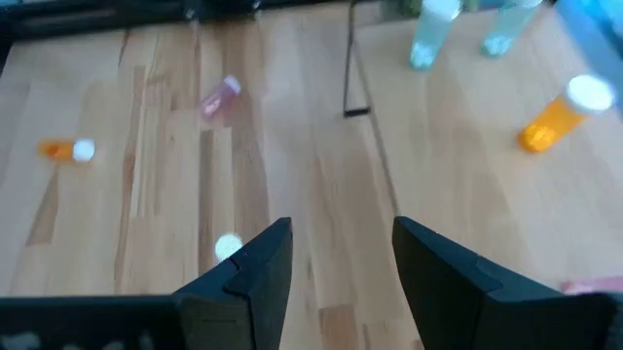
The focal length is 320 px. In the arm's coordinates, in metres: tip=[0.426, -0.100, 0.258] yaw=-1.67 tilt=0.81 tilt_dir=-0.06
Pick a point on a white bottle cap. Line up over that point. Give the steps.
White bottle cap: pixel (589, 92)
Where the gripper would land: (338, 296)
Error right in the image ≈ 0.155 m
Error up in the image ≈ 0.100 m
Image right, in the arm's axes = (cos(yaw), sin(yaw)) = (cos(-1.67), sin(-1.67)) = (-0.099, -0.995)
Image up, in the arm's axes = (-sin(yaw), cos(yaw)) = (0.995, -0.099)
Move = error right * image right + error up * image up = 0.155 * (-0.099, -0.995) + 0.100 * (0.995, -0.099) = (0.084, -0.164) m
New position = tip + move = (0.426, -0.100) + (0.084, -0.164) = (0.510, -0.264) m
Length of the move = sqrt(0.084^2 + (-0.164)^2) = 0.184 m
Lined up to begin with (within 0.02 m)? 0.184 >= 0.02, so no
